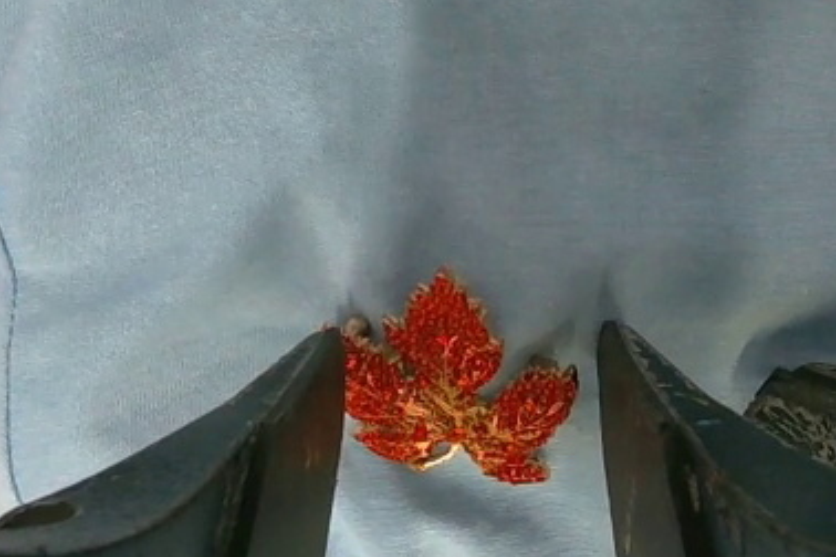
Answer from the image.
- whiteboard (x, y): Not visible
- brooch (x, y): (454, 379)
